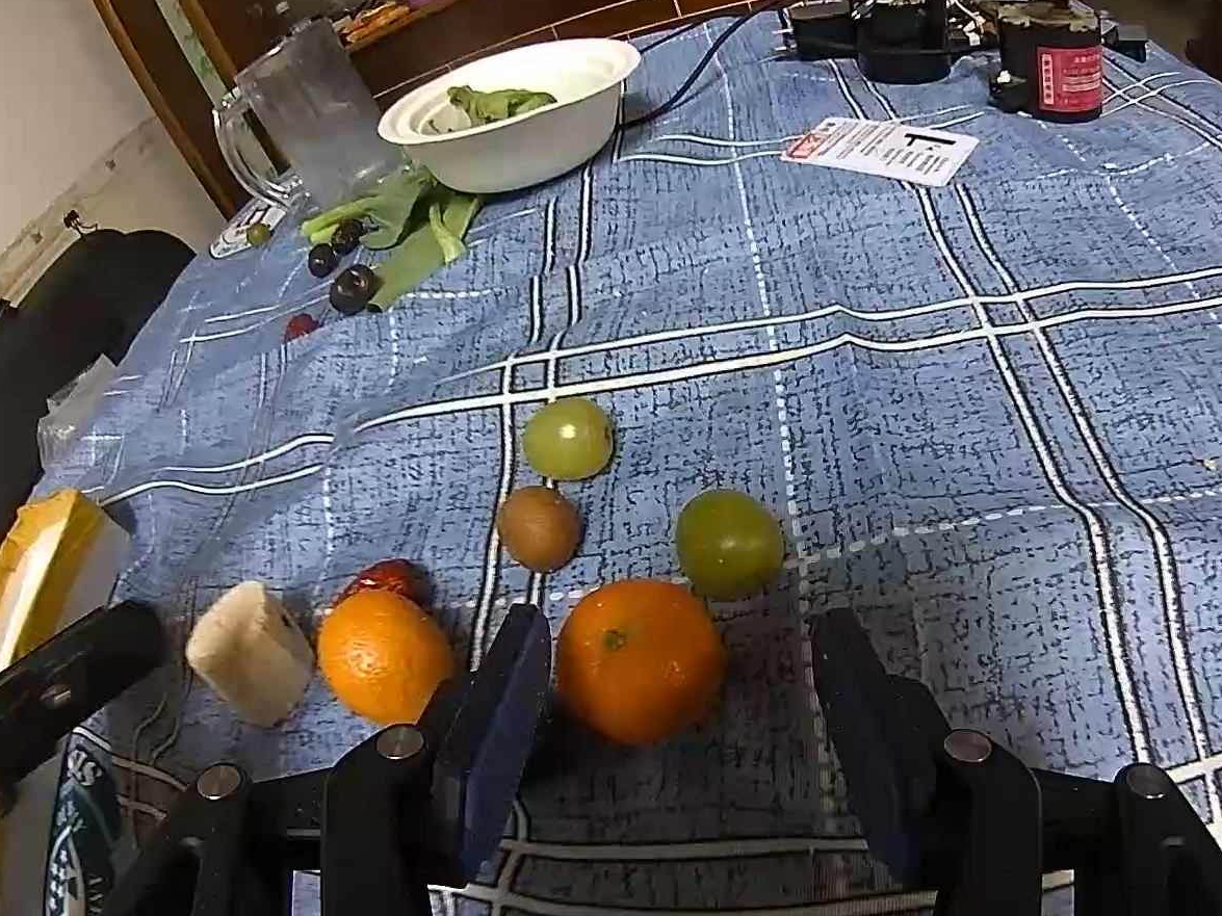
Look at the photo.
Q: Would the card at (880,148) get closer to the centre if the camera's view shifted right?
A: Yes
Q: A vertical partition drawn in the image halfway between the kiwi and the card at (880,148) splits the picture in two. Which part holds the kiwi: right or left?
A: Left
